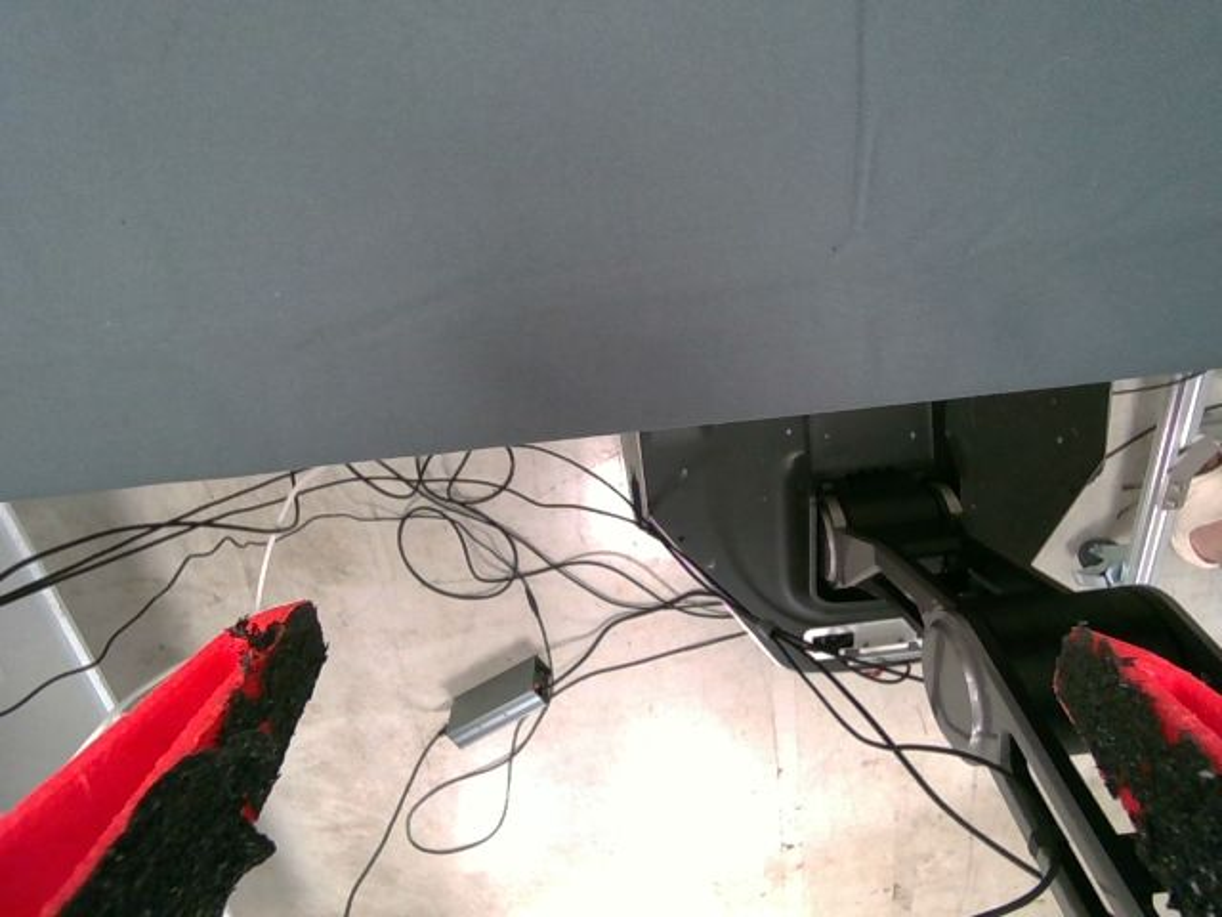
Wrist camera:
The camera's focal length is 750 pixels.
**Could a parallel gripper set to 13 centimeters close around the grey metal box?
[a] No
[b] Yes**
b

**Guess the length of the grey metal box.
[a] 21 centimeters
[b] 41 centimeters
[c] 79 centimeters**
a

